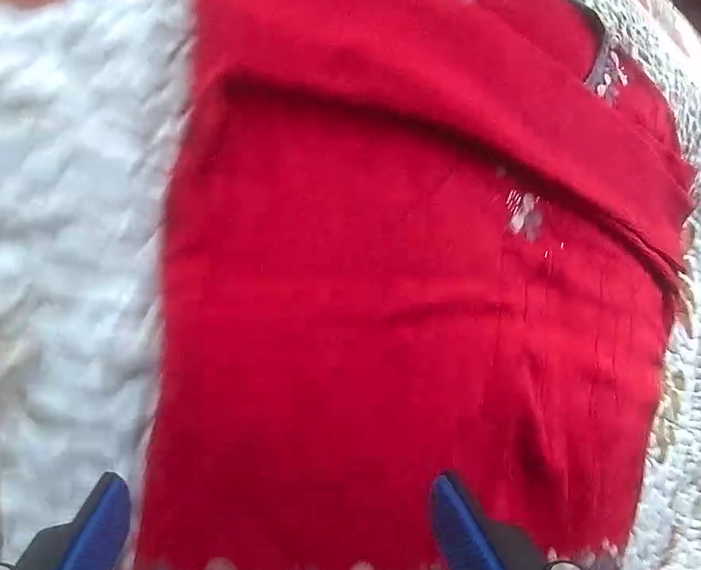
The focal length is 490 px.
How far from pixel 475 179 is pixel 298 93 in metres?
0.11

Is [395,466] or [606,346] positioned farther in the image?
[606,346]

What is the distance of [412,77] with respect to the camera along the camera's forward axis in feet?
0.83

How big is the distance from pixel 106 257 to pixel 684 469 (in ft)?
1.70

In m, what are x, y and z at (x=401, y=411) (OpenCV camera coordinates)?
(0.026, 0.061, 0.232)

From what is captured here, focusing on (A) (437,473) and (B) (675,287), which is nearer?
(A) (437,473)

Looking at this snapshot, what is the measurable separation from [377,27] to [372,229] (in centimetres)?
12.0

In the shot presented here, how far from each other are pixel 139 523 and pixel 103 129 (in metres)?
0.17

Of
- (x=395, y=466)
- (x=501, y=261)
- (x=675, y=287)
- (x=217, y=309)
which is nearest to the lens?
(x=217, y=309)

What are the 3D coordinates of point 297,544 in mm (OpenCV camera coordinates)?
(-22, 122, 207)

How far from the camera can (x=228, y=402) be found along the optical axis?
197 millimetres

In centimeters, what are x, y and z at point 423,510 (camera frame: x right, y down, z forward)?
(4.1, 11.6, 23.6)

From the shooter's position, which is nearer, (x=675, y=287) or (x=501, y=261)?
(x=501, y=261)

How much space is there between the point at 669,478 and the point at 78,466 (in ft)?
1.56

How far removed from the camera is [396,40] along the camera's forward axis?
0.25 metres

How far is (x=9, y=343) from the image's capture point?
6.21 inches

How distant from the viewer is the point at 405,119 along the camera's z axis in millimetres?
255

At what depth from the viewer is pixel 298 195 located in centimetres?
22.3

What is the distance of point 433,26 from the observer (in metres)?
0.27

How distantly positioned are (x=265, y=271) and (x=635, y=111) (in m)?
0.36

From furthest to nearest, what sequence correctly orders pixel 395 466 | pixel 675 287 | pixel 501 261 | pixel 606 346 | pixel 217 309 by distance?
pixel 675 287 > pixel 606 346 > pixel 501 261 > pixel 395 466 > pixel 217 309

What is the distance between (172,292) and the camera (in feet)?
0.63

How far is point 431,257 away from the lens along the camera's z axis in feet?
0.82
